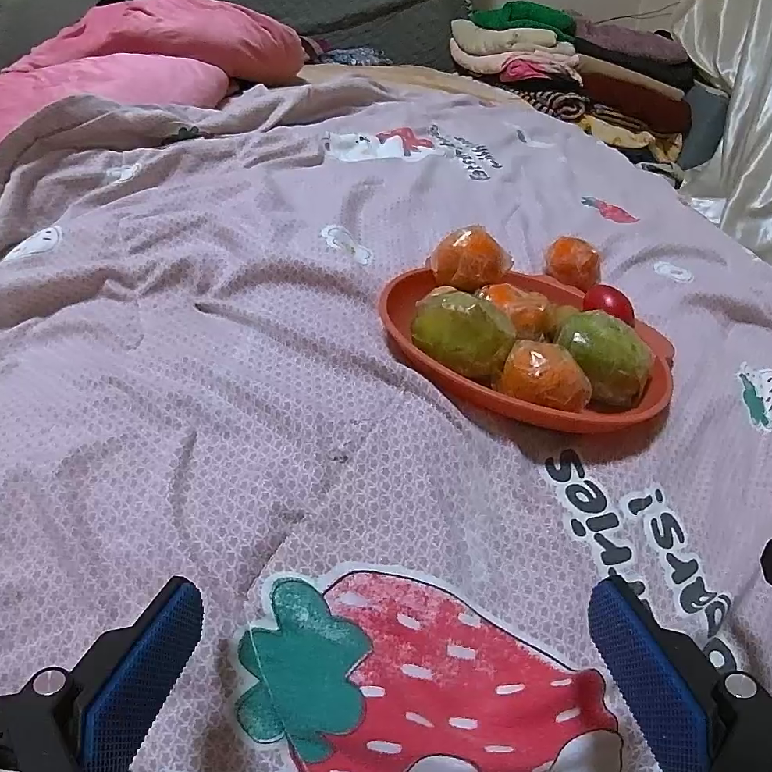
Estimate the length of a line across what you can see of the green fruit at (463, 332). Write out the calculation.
Real size ≈ 4.6 cm
Opposite edges: (416, 309), (508, 355)
Size in pixels = √((508 - 416)² + (355 - 309)²) = 103 px
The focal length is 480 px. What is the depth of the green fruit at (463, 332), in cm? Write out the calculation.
Distance from the camera = focal length × real size / size in pixels = 480 × 4.6 / 103 = 21.4 cm
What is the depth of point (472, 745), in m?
0.120
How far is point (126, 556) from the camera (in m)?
0.143
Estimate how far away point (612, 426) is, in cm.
18.8
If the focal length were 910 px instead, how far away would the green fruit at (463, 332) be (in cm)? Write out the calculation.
Distance from the camera = focal length × real size / size in pixels = 910 × 4.6 / 103 = 40.6 cm
